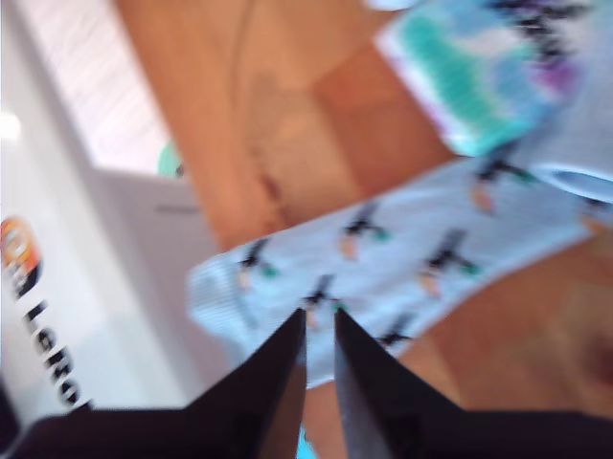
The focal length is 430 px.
Estimate the distance from the camera to the bird-print sock at (x=383, y=249).
[A] 19.6cm
[B] 42.0cm
[A]
What's the spatial distance between the spot at (x=488, y=189) and the bird-print sock at (x=383, y=249)?
[A] 9.5cm
[B] 1.5cm
[C] 2.7cm
[D] 5.1cm
[D]
Let me know the depth of the spot at (x=103, y=380).
[A] 49.0cm
[B] 92.3cm
[C] 26.0cm
[D] 13.8cm
[C]
Range to the spot at (x=488, y=189)?
[A] 18.3cm
[B] 12.0cm
[A]
Camera-to-spot at (x=5, y=41) range?
[A] 14.8cm
[B] 27.2cm
[B]
